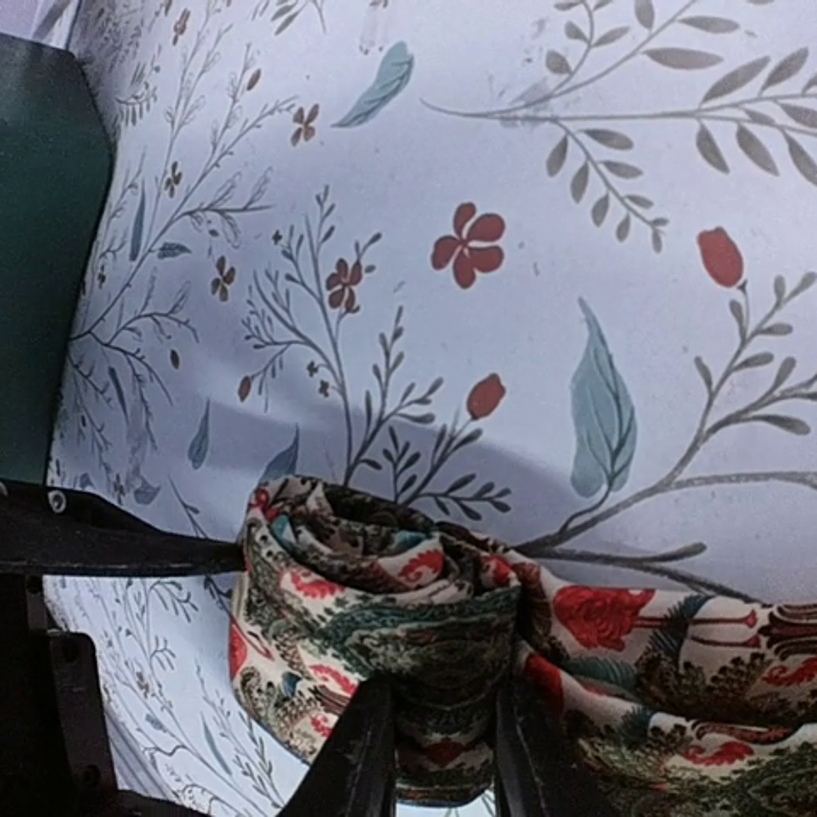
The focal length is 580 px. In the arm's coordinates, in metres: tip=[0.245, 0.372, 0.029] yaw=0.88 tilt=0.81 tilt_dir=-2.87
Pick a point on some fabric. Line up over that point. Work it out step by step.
Fabric: at (703, 705)
Going straight down, the gripper lands at: (444, 701)
Offset right in the image ≈ 0.042 m
Offset up in the image ≈ 0.005 m
Image right, in the arm's axes = (cos(yaw), sin(yaw)) = (cos(0.88), sin(0.88)) = (0.637, 0.771)
Image up, in the arm's axes = (-sin(yaw), cos(yaw)) = (-0.771, 0.637)
Move = offset right × image right + offset up × image up = 0.042 × (0.637, 0.771) + 0.005 × (-0.771, 0.637) = (0.023, 0.036) m
New position = tip + move = (0.245, 0.372) + (0.023, 0.036) = (0.268, 0.408) m
Length of the move = √(0.023² + 0.036²) = 0.043 m
Lined up before moving (within 0.02 m)? 0.043 ≥ 0.02, so no
